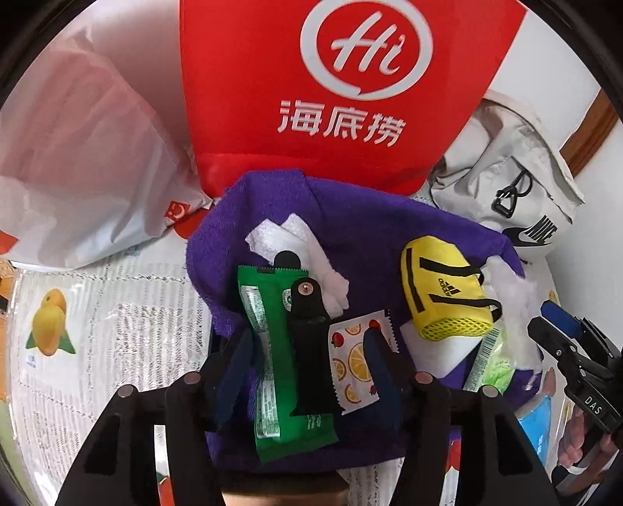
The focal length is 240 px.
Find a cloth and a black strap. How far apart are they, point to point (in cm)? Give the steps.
Cloth: at (267, 239), depth ≈ 17.7 cm
Black strap: at (427, 264), depth ≈ 18.5 cm
Offset across the image ≈ 13.3 cm
Depth offset = 18.5 - 17.7 = 0.8 cm
Total distance = √(offset across the image² + depth offset²) = √(13.3² + 0.8²) = 13.3 cm
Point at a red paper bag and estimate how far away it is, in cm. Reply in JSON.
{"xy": [360, 92], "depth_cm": 12.4}
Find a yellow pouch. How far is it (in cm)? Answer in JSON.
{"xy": [446, 299], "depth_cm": 14.7}
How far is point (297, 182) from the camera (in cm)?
18.0
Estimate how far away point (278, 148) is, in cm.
16.5
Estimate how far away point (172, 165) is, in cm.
16.2
